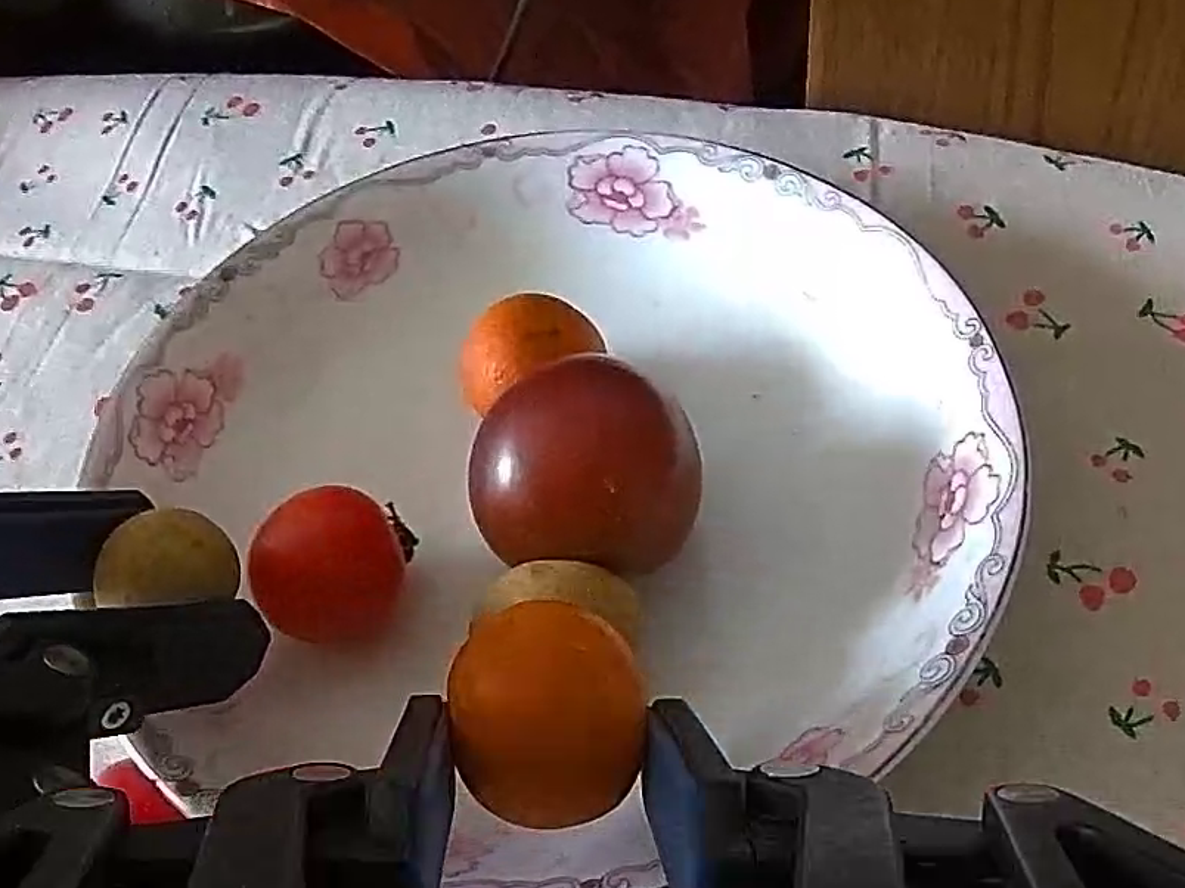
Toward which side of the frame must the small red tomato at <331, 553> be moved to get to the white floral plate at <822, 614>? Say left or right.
right
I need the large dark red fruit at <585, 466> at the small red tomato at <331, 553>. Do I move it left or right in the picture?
left
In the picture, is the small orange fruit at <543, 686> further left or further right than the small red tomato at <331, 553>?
right
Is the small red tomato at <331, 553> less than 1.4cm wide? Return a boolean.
false
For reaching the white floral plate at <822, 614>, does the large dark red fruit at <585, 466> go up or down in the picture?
down
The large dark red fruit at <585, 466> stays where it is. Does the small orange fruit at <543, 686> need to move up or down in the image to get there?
up
